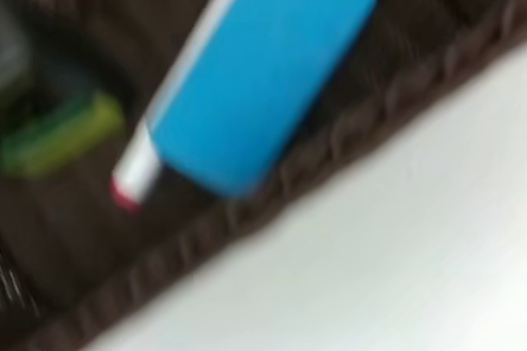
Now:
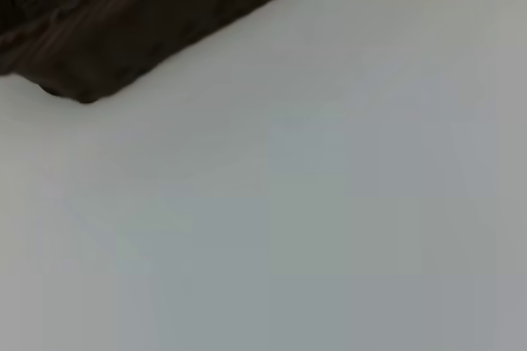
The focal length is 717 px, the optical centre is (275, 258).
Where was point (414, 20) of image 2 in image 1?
[485, 212]
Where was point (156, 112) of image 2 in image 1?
[162, 350]
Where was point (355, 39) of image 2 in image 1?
[407, 242]
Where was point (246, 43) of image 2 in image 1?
[265, 253]
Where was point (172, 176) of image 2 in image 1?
out of view
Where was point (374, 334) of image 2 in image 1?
out of view
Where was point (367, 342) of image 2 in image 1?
out of view
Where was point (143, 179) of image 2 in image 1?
out of view
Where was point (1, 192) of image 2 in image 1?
out of view
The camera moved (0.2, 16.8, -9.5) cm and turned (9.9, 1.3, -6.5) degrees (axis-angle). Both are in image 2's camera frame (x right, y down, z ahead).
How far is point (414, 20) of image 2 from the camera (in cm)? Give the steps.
In image 1: (485, 212)
Lens distortion: small
With the camera's turn undone = (485, 212) rotated by (-9.9, -1.3, 6.5) degrees = (466, 359)
Parallax in y = 359 - 20 = 339 px
Pixels from centre = 359 - 258 = 101 px
Depth = (focal length · move down - pixels from centre · move ahead) / parallax = (717 · 16.8 - 101 · (-9.5)) / 339 = (12045.6 - (-959.5)) / 339 = 13005.1 / 339 = 38.4 cm
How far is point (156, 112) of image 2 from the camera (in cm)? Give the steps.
In image 1: (162, 350)
Lens distortion: small
With the camera's turn undone = (162, 350) rotated by (-9.9, -1.3, 6.5) degrees = (123, 465)
Parallax in y = 465 - 112 = 353 px
Pixels from centre = 465 - 258 = 207 px
Depth = (focal length · move down - pixels from centre · move ahead) / parallax = (717 · 16.8 - 207 · (-9.5)) / 353 = (12045.6 - (-1966.5)) / 353 = 14012.1 / 353 = 39.7 cm
